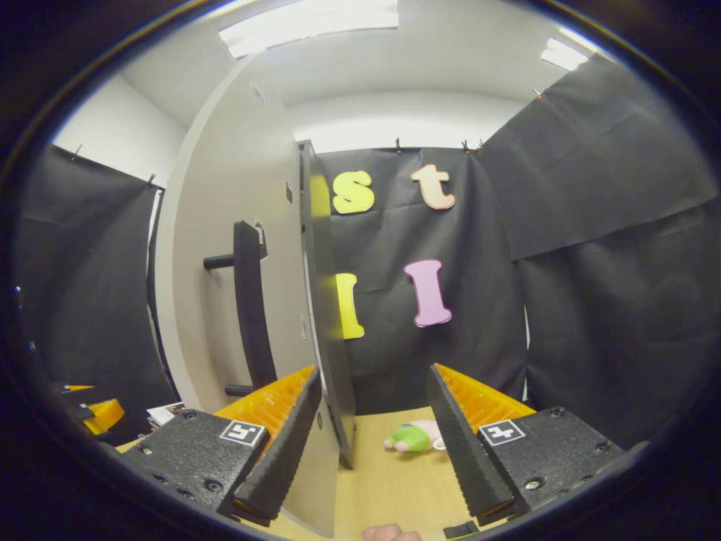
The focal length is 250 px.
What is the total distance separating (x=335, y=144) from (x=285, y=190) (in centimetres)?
98.3

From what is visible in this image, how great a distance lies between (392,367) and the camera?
0.93 m

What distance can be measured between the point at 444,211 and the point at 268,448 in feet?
3.62

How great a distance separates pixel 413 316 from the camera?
0.95m

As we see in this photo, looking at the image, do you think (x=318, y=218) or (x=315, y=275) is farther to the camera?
(x=318, y=218)

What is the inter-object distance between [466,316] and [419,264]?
325 millimetres

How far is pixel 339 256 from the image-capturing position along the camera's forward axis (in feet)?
3.33

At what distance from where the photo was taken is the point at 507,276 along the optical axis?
0.91 m

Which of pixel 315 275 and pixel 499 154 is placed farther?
pixel 499 154

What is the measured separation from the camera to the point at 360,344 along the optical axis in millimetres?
946

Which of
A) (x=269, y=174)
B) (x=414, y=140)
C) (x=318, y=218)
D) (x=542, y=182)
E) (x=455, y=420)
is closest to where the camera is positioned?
(x=455, y=420)

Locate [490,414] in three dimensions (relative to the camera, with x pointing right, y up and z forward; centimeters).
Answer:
(5.6, -7.1, 7.6)

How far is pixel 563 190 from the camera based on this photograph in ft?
1.90

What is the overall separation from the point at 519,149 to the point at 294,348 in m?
1.11

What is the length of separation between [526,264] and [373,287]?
667 mm

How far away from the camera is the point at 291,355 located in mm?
313

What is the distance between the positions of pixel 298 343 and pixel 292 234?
0.698 ft

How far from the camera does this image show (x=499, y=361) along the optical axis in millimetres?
878

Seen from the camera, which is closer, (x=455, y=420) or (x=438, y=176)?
(x=455, y=420)

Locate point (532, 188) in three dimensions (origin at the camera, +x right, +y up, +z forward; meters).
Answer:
(0.673, 0.376, 0.722)

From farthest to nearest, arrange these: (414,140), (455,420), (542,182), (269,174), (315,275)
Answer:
(414,140)
(542,182)
(315,275)
(269,174)
(455,420)

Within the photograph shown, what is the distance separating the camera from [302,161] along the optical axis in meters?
0.51

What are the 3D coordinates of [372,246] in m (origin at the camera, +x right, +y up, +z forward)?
(0.053, 0.115, 1.028)
